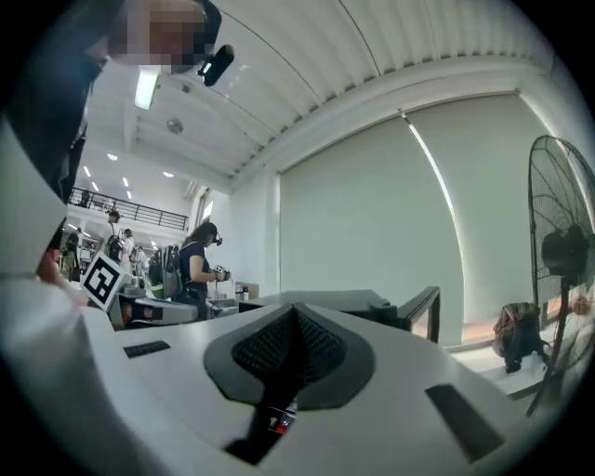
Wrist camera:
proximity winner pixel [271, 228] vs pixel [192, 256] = pixel [192, 256]
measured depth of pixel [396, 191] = 100 cm
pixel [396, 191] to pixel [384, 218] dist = 25 cm
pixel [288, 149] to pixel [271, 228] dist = 110 cm
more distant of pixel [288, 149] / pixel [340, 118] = pixel [288, 149]
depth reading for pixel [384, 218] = 105 cm
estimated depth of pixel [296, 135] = 155 cm
